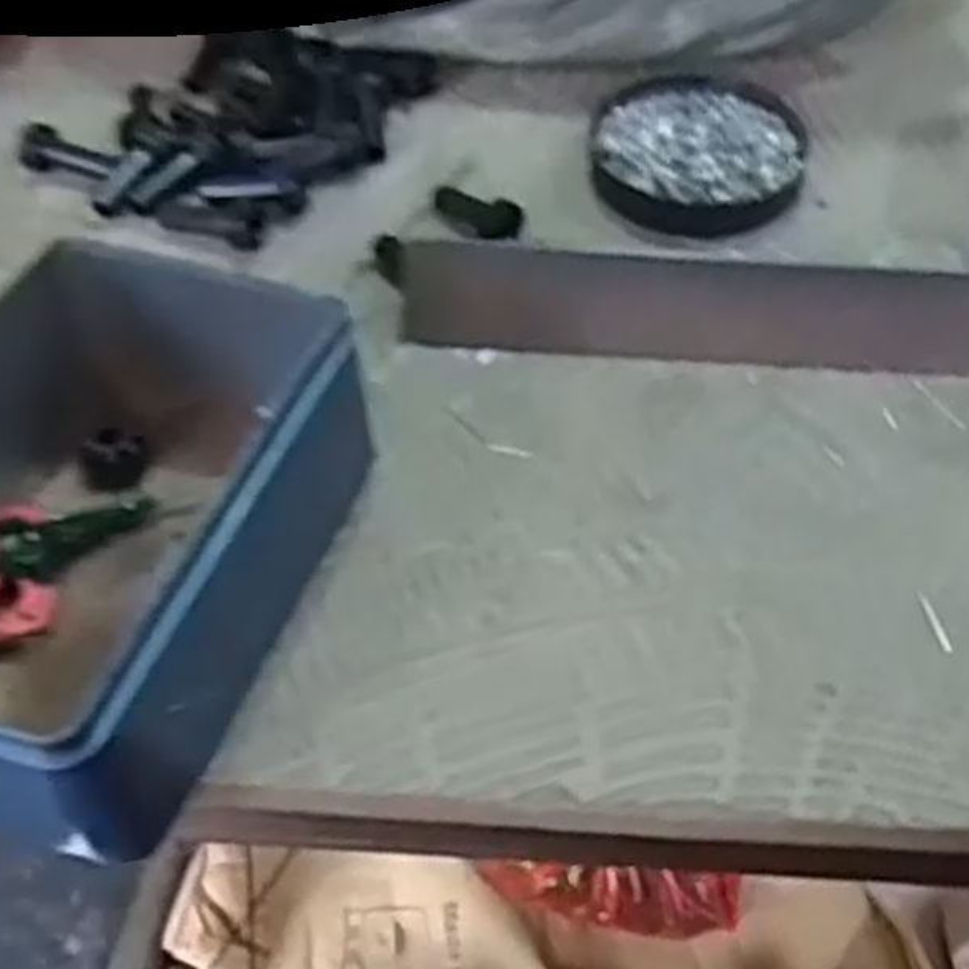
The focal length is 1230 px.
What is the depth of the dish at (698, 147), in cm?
48.5
